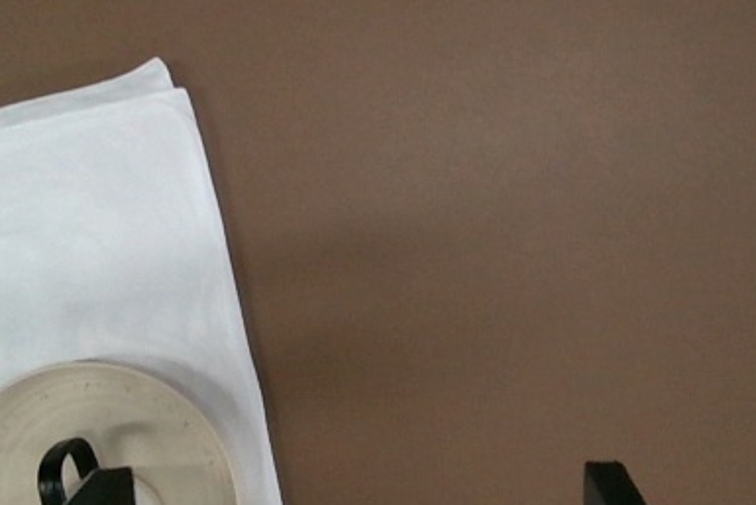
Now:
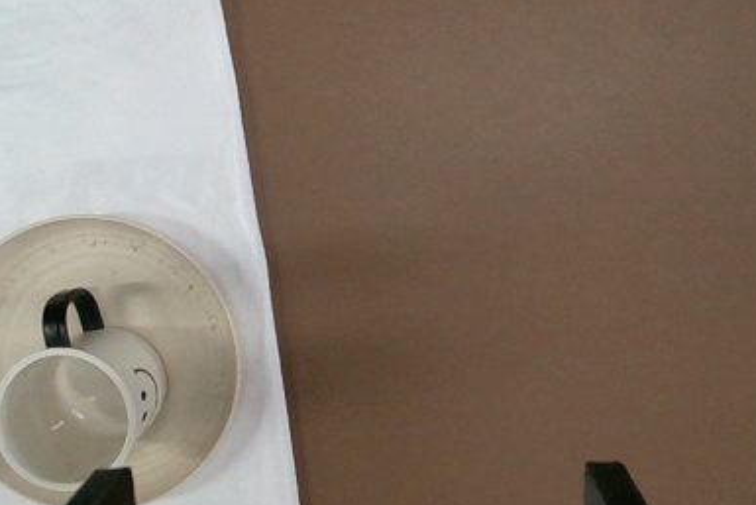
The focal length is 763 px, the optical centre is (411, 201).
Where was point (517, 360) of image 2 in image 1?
[516, 475]
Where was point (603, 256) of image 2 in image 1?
[595, 366]
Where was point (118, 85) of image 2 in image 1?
[103, 227]
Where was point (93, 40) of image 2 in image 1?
[76, 183]
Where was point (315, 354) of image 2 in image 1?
[314, 482]
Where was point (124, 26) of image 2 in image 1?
[106, 168]
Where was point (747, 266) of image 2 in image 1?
[737, 366]
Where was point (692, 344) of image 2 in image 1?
[688, 448]
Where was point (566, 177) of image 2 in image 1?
[553, 291]
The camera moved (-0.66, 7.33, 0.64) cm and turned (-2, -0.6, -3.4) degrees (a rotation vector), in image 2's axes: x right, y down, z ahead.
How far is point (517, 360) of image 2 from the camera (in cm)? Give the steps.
In image 1: (516, 475)
Lens distortion: small
Corrected for the turn = (516, 475) rotated by (2, 0.6, 3.4) degrees = (507, 452)
Disparity in y = 452 - 360 = 92 px
Pixels from centre = 452 - 201 = 251 px
Depth = (focal length * move down - pixels from centre * move ahead) / disparity = (763 * 7.33 - 251 * 0.64) / 92 = (5592.79 - 160.64) / 92 = 5432.15 / 92 = 59.0 cm
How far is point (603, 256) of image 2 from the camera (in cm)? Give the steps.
In image 1: (595, 366)
Lens distortion: small
Corrected for the turn = (595, 366) rotated by (2, 0.6, 3.4) degrees = (593, 349)
Disparity in y = 349 - 256 = 93 px
Pixels from centre = 349 - 201 = 148 px
Depth = (focal length * move down - pixels from centre * move ahead) / disparity = (763 * 7.33 - 148 * 0.64) / 93 = (5592.79 - 94.72) / 93 = 5498.07 / 93 = 59.1 cm
